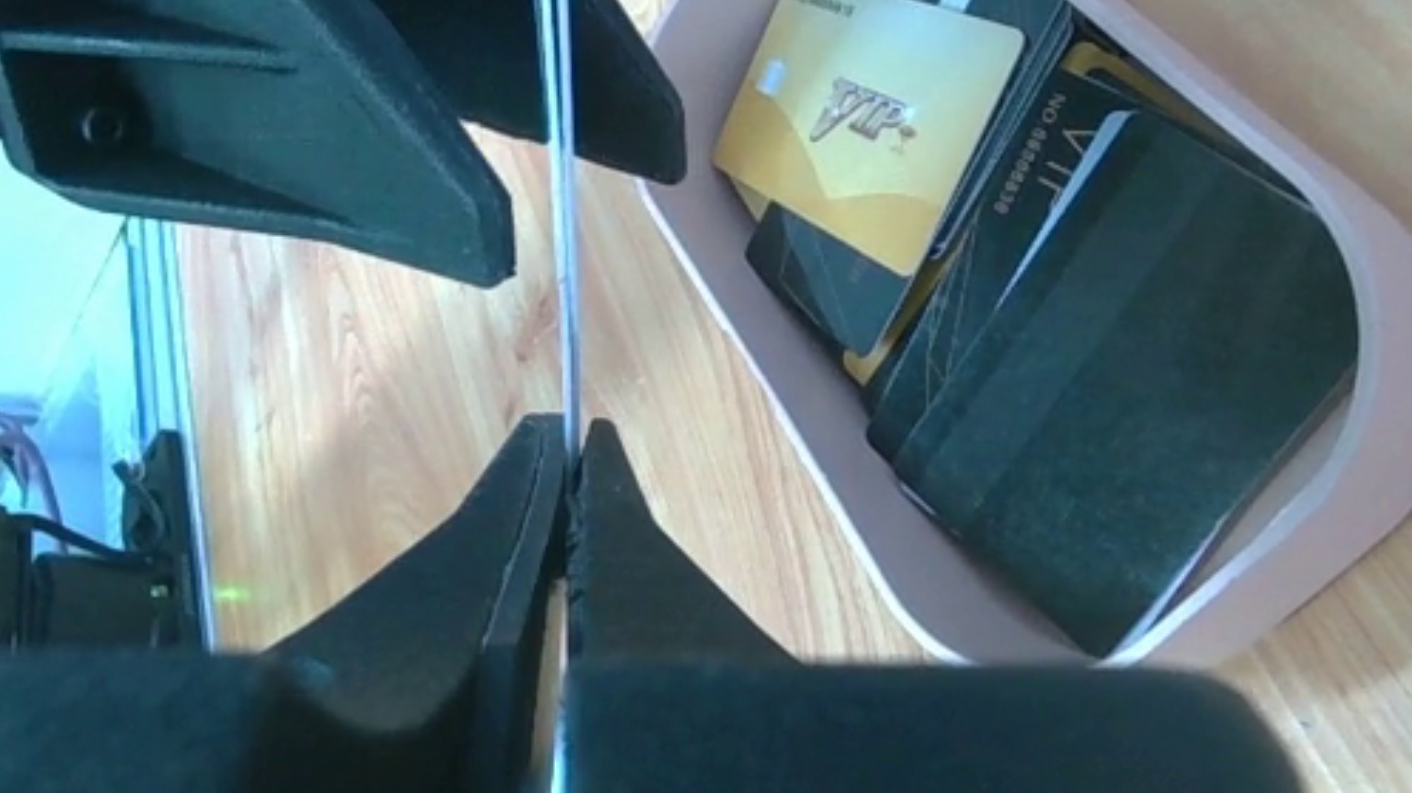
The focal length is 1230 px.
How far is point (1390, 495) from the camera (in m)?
0.179
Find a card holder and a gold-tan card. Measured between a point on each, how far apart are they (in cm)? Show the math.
Card holder: at (1353, 476), depth ≈ 16.6 cm
Gold-tan card: at (876, 72), depth ≈ 27.4 cm
Gap in the image plane ≈ 8.5 cm
Depth gap = 27.4 − 16.6 = 10.8 cm
Total distance = √(gap in the image plane² + depth gap²) = √(8.5² + 10.8²) = 13.7 cm
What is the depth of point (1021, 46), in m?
0.240
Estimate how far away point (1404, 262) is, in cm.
17.9
